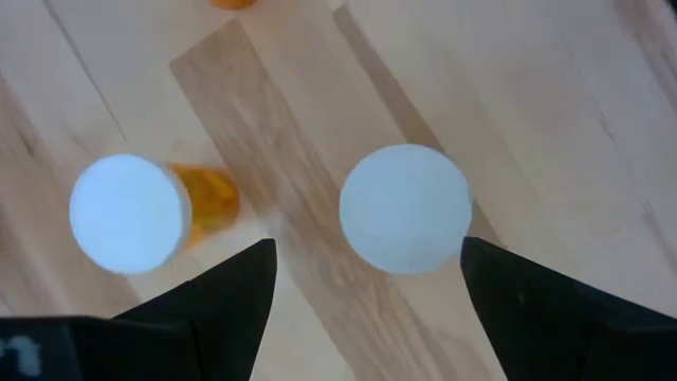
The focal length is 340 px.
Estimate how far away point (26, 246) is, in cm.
20.2
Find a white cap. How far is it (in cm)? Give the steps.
Pixel: (130, 202)
Endpoints: (74, 189), (183, 240)
Span in pixels = √((183 − 74)² + (240 − 189)²) = 120 px
Physical span ≈ 4.6 cm
Distance from the camera = focal length × physical span / span in pixels = 340 × 4.6 / 120 = 13.0 cm
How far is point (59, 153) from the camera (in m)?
0.196
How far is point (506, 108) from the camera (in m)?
0.175
